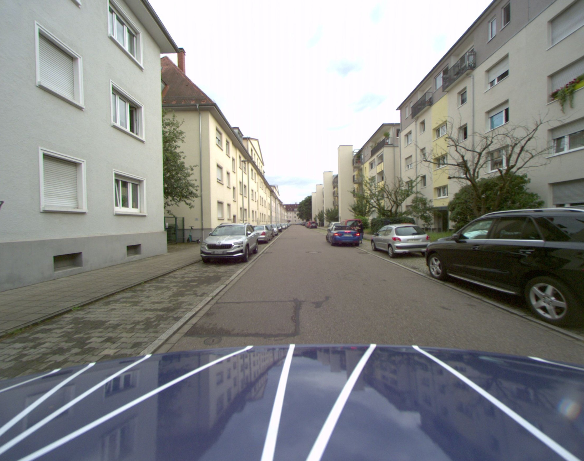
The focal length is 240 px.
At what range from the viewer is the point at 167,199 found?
597 inches

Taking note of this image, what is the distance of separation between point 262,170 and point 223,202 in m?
27.1

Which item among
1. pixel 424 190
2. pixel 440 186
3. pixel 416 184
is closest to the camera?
pixel 440 186

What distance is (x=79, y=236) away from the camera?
7072 mm

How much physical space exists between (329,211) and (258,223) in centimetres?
2723

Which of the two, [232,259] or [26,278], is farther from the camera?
[232,259]

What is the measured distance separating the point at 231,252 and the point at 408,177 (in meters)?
24.8

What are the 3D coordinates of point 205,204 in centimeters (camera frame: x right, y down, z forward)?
(-656, -200, 1800)

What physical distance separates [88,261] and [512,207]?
18.4 m

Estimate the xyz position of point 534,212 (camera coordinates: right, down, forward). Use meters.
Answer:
(12.09, -0.90, 11.88)

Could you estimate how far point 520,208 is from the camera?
1190 centimetres

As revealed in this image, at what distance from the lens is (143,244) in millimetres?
9859

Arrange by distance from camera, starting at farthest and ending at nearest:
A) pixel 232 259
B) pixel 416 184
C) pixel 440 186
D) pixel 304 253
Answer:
pixel 416 184
pixel 440 186
pixel 304 253
pixel 232 259

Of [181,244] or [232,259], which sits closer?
[232,259]

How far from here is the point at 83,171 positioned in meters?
7.17

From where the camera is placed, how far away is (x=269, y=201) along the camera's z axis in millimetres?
58441

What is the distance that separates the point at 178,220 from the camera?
18.1 metres

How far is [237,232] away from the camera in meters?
12.2

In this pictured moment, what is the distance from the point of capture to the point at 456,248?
572cm

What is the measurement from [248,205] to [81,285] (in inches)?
1048

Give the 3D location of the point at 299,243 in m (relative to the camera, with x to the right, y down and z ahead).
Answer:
(0.57, 1.05, 19.13)

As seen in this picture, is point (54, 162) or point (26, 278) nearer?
point (26, 278)

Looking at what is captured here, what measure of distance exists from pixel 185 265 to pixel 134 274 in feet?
6.88
